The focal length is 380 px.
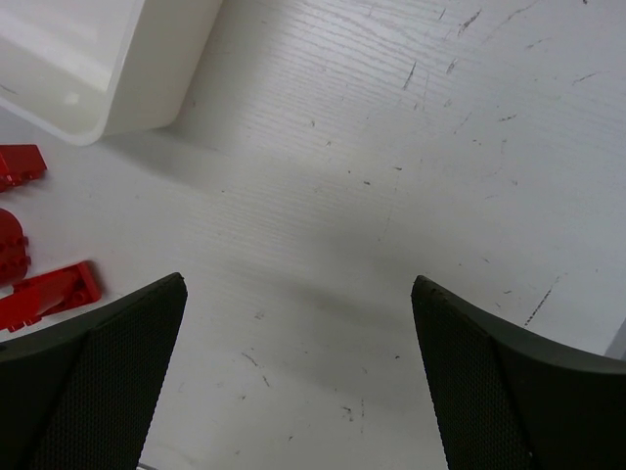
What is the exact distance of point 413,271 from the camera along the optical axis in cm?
26.2

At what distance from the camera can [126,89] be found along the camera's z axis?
176mm

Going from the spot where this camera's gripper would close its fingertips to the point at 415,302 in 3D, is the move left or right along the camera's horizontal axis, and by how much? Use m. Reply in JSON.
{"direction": "right", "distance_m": 0.045}

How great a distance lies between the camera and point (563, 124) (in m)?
0.23

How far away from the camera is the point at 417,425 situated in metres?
0.29

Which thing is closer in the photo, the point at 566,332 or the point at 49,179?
the point at 566,332

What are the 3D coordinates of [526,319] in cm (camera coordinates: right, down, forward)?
(14.6, 5.4, 26.0)

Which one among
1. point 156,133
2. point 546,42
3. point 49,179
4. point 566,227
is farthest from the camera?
point 49,179

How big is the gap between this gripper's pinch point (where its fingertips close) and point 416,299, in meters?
0.05

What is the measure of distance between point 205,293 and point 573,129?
26.7 cm

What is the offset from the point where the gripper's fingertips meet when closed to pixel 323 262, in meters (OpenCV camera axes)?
(0.013, -0.001, 0.120)

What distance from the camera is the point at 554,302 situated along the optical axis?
0.25 meters

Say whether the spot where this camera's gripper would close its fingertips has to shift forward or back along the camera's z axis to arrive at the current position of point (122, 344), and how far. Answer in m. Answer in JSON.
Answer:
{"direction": "back", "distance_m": 0.048}

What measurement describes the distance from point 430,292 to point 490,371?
4.3cm

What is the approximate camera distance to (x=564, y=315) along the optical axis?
25.5 cm

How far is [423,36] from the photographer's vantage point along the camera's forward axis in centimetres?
22.6

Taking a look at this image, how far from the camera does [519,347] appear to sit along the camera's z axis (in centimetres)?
8.0

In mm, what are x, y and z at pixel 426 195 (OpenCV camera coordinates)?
(74, -29, 248)

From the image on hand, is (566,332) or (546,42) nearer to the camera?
(546,42)

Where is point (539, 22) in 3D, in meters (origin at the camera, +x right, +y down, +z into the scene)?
(0.129, -0.125, 0.216)

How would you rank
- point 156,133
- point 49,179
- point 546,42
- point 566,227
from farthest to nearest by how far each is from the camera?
point 49,179 > point 156,133 > point 566,227 > point 546,42

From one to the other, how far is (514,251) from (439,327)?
16.3 centimetres

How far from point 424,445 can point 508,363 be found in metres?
0.26

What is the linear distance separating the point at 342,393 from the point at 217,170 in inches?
7.46

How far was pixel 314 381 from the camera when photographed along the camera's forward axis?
0.29 metres

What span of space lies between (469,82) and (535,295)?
5.71 inches

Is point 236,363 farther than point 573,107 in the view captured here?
Yes
